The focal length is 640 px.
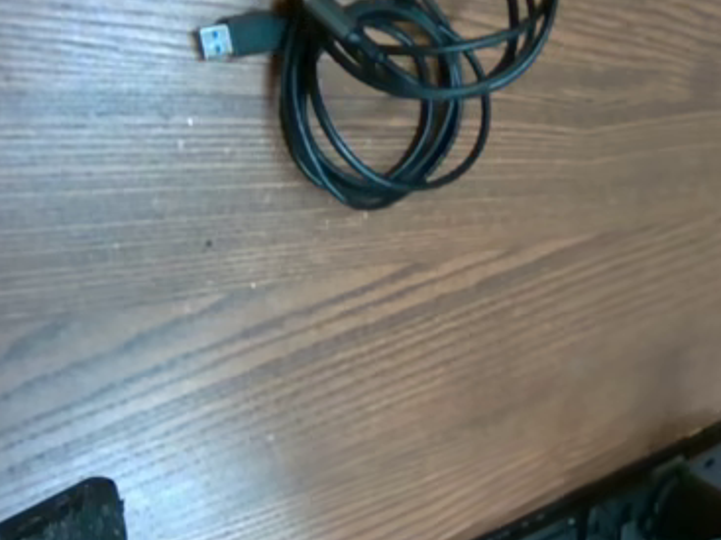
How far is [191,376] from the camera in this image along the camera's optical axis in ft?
1.026

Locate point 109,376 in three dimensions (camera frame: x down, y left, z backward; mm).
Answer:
(47, 110, -295)

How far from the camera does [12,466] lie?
11.17 inches

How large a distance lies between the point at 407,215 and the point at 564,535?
0.902 ft

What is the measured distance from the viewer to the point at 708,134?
1.544ft

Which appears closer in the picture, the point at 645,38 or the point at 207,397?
the point at 207,397

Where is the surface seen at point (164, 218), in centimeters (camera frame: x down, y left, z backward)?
(-2.2, 8.5, -29.3)

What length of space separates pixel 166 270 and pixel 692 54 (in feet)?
1.282

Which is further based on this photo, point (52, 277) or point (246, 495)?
point (246, 495)

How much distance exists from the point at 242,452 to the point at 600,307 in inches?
10.61

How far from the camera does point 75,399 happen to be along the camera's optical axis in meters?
0.290

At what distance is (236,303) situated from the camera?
31.6 cm

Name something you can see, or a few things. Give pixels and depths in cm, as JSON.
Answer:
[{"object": "plug", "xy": [224, 40], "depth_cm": 28.4}]

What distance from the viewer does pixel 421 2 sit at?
307 mm

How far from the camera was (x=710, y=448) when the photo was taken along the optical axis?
1.713 feet

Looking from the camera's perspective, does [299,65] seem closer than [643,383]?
Yes

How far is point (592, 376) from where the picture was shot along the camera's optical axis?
45.9cm

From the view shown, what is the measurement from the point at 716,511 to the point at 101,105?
1.506ft
